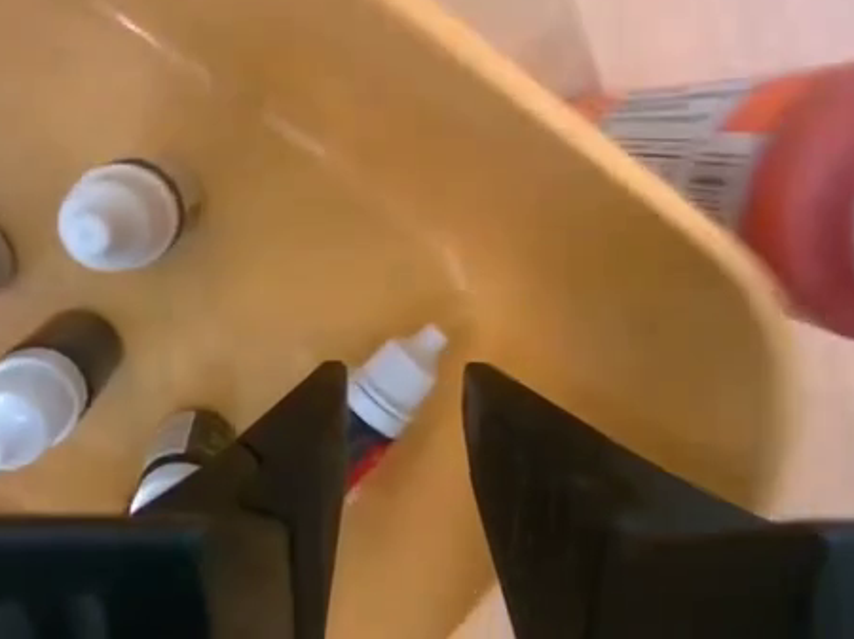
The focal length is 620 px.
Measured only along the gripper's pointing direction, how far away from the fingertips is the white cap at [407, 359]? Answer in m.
0.027 m in the pointing direction.

